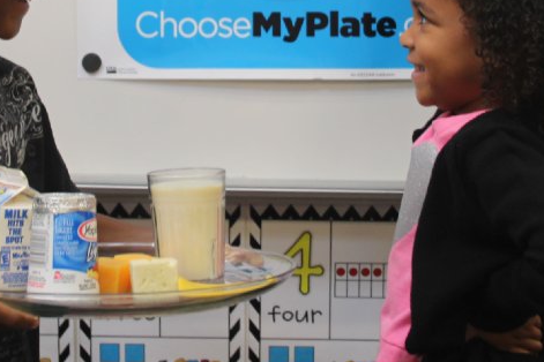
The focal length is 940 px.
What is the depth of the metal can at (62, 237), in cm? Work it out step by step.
Endpoints: (62, 192), (62, 295)
Physical size: about 9.0 cm
Size in pixels = 295 - 192 = 103 px
Distance = focal length * physical size / size in pixels = 940 * 9.0 / 103 = 82.1 cm
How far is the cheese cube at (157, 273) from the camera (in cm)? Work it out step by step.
Endpoints: (129, 275), (178, 276)
Physical size: about 4.4 cm
Size in pixels = sqrt((178 - 129)^2 + (276 - 275)^2) = 49 px
Distance = focal length * physical size / size in pixels = 940 * 4.4 / 49 = 84.4 cm
